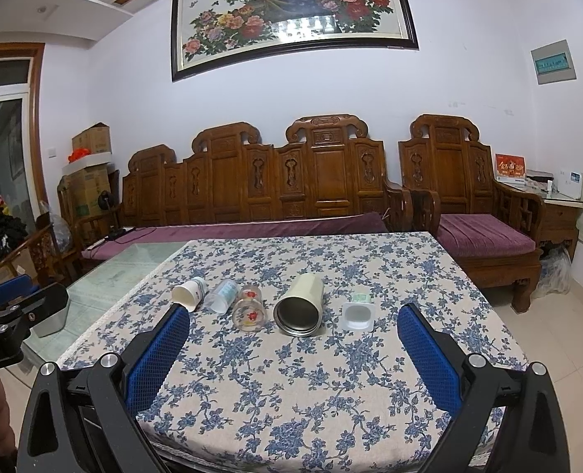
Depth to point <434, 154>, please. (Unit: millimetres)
around 1392 millimetres
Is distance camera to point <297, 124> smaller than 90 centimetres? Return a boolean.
false
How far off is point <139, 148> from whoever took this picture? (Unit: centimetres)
around 182.2 centimetres
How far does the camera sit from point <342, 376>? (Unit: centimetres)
around 36.3 centimetres
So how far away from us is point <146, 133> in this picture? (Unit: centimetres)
around 176.7 centimetres
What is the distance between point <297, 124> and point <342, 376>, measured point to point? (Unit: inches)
around 59.3 inches
